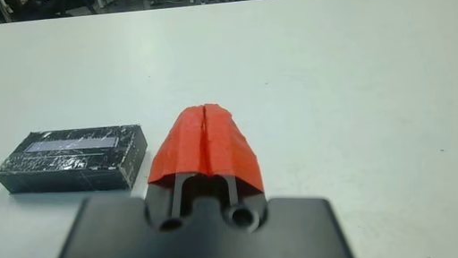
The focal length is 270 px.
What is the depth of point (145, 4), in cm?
325.9
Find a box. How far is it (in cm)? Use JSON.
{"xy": [60, 174], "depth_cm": 21.3}
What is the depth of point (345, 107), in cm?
27.1
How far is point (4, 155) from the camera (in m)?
0.27
